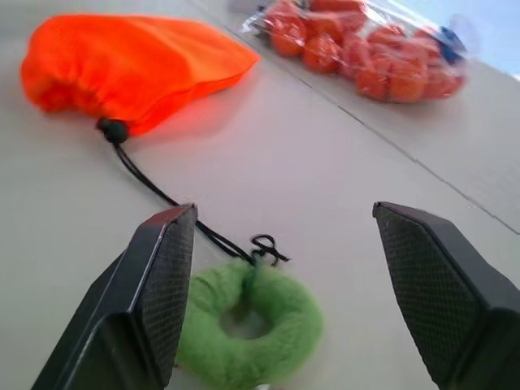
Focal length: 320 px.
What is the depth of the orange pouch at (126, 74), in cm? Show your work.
Real size ≈ 15.9 cm
Endpoints: (21, 68), (237, 82)
Size in the image = √((237 - 21)² + (82 - 68)²) = 216 px
Distance = focal length × real size / size in the image = 320 × 15.9 / 216 = 23.6 cm
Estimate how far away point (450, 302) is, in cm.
6.3
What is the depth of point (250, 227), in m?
0.19
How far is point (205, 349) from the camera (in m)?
0.13
